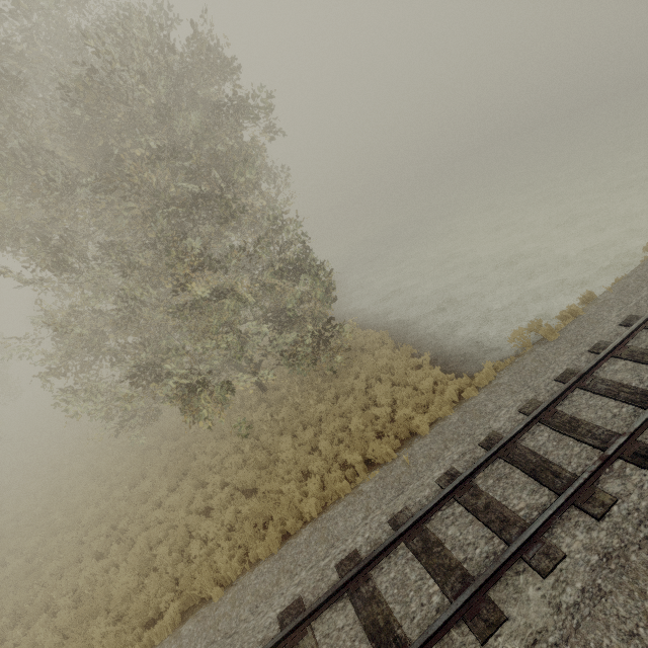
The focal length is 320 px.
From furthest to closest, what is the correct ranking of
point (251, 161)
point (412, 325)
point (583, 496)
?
point (412, 325) → point (251, 161) → point (583, 496)

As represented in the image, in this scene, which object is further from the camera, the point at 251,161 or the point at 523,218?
the point at 523,218

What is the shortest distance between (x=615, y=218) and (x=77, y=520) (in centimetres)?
3002

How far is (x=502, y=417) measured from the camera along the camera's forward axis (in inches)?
321

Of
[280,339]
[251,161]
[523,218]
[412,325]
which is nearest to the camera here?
[251,161]

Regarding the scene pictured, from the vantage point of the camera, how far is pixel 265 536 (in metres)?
8.48

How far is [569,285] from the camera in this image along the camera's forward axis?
13781 millimetres

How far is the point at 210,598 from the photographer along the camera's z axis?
7945mm

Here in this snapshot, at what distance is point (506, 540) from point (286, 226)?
33.8 feet

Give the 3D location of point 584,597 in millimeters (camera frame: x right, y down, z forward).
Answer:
(3895, 4091, 4840)

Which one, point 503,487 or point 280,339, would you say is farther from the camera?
point 280,339

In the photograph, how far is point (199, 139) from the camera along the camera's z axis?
31.4ft

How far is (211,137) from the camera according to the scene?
31.7ft

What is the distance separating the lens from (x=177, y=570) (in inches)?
361

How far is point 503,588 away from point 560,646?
0.85 m

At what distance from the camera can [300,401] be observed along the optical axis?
13.7 meters

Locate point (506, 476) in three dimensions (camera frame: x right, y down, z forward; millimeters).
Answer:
(3851, 3211, 6828)

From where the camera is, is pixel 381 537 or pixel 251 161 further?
pixel 251 161
